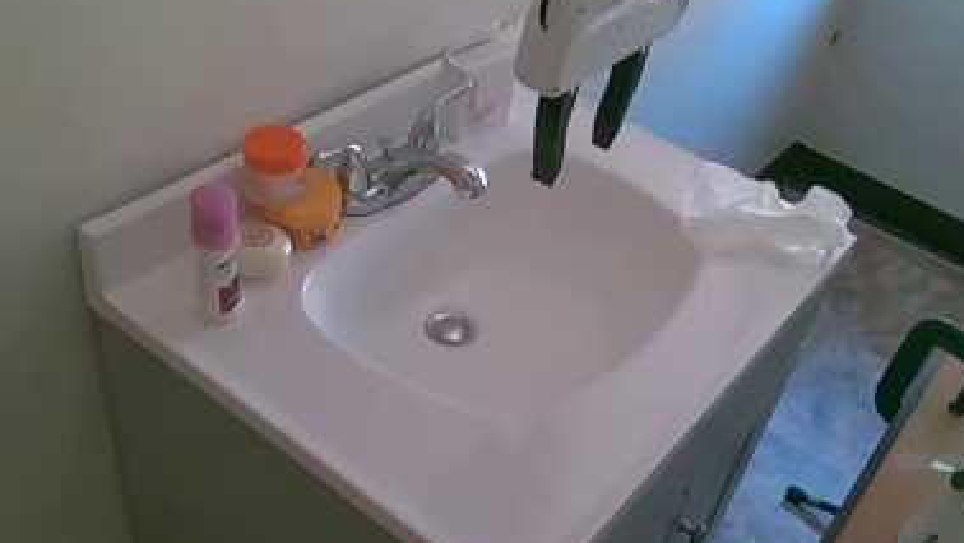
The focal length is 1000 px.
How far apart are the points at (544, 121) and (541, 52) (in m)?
0.085
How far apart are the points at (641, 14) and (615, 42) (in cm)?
3.4
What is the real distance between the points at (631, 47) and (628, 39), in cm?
1.2
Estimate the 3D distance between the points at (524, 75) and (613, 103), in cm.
15.6
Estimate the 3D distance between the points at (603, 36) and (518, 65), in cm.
6.8
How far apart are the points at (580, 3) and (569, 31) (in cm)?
1.9
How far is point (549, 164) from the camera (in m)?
0.785
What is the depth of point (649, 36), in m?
0.781
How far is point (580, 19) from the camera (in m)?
0.671
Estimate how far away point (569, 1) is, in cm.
66.1
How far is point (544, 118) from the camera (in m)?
0.759
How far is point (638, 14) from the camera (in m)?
0.745
